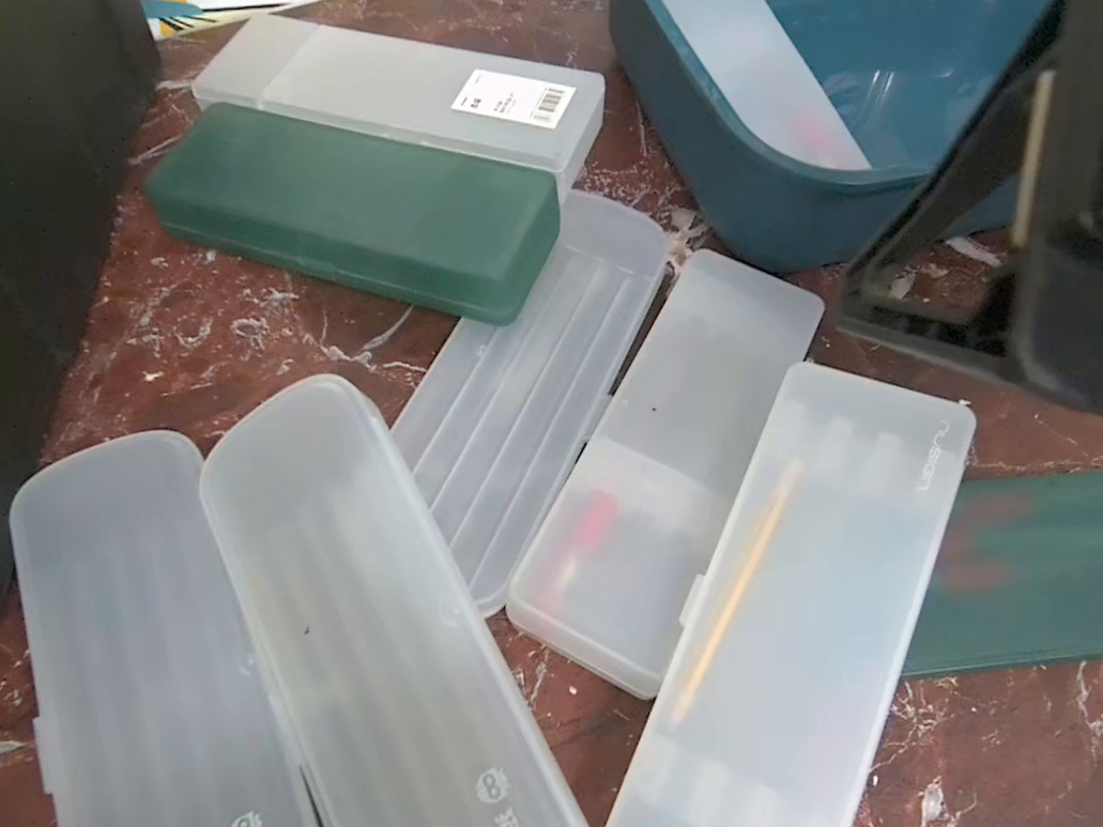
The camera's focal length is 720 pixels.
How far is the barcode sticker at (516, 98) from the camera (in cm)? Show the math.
Physical size ≈ 5.6 cm
Edge pixels: (461, 87), (566, 109)
Apparent size = √((566 - 461)² + (109 - 87)²) = 107 px
Distance from the camera = focal length × physical size / apparent size = 720 × 5.6 / 107 = 37.7 cm
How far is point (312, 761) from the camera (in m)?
0.24
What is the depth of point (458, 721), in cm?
24.1
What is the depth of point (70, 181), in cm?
32.5
